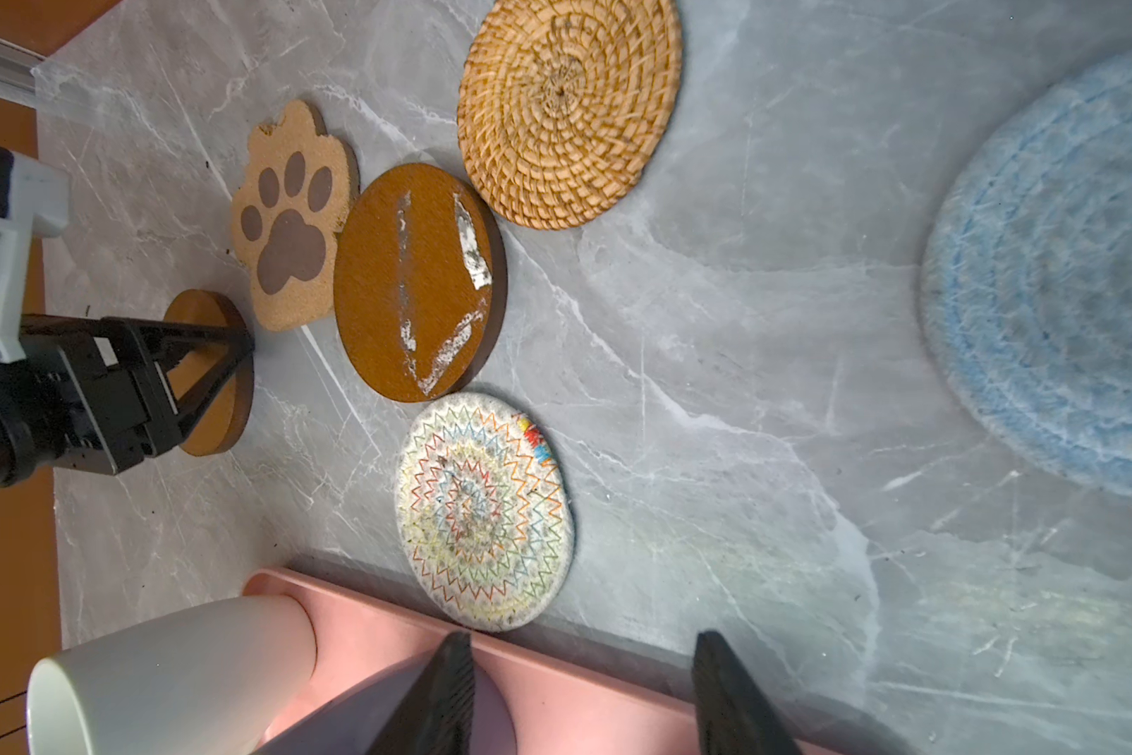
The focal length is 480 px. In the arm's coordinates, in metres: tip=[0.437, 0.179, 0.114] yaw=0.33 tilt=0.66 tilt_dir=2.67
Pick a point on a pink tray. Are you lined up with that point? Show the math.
Pink tray: pixel (604, 732)
Going straight down, the gripper lands at: (707, 522)
Offset right in the picture ≈ -0.044 m
Offset up in the picture ≈ -0.088 m
Picture right, in the arm's axes = (cos(yaw), sin(yaw)) = (cos(0.33), sin(0.33)) = (0.946, 0.324)
Picture up, in the arm's axes = (-sin(yaw), cos(yaw)) = (-0.324, 0.946)
Move = offset right × picture right + offset up × picture up = -0.044 × (0.946, 0.324) + (-0.088) × (-0.324, 0.946) = (-0.013, -0.098) m
Goal = tip + move = (0.437, 0.179) + (-0.013, -0.098) = (0.424, 0.081) m
Length of the move = √((-0.013)² + (-0.098)²) = 0.099 m
Lined up (within 0.02 m)? 0.099 ≥ 0.02, so no
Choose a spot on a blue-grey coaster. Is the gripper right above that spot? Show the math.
Blue-grey coaster: pixel (1103, 288)
Going straight down, the gripper lands at: (707, 522)
Offset right in the picture ≈ 0.107 m
Offset up in the picture ≈ 0.073 m
Picture right, in the arm's axes = (cos(yaw), sin(yaw)) = (cos(0.33), sin(0.33)) = (0.946, 0.324)
Picture up, in the arm's axes = (-sin(yaw), cos(yaw)) = (-0.324, 0.946)
Move = offset right × picture right + offset up × picture up = 0.107 × (0.946, 0.324) + 0.073 × (-0.324, 0.946) = (0.078, 0.104) m
Goal = tip + move = (0.437, 0.179) + (0.078, 0.104) = (0.515, 0.283) m
Length of the move = √(0.078² + 0.104²) = 0.130 m
Lined up (within 0.02 m)? 0.130 ≥ 0.02, so no
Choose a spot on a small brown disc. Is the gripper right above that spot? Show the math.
Small brown disc: pixel (421, 282)
Going straight down, the gripper lands at: (707, 522)
Offset right in the picture ≈ -0.136 m
Offset up in the picture ≈ 0.095 m
Picture right, in the arm's axes = (cos(yaw), sin(yaw)) = (cos(0.33), sin(0.33)) = (0.946, 0.324)
Picture up, in the arm's axes = (-sin(yaw), cos(yaw)) = (-0.324, 0.946)
Move = offset right × picture right + offset up × picture up = -0.136 × (0.946, 0.324) + 0.095 × (-0.324, 0.946) = (-0.159, 0.046) m
Goal = tip + move = (0.437, 0.179) + (-0.159, 0.046) = (0.278, 0.225) m
Length of the move = √((-0.159)² + 0.046²) = 0.166 m
Lined up (within 0.02 m)? 0.166 ≥ 0.02, so no
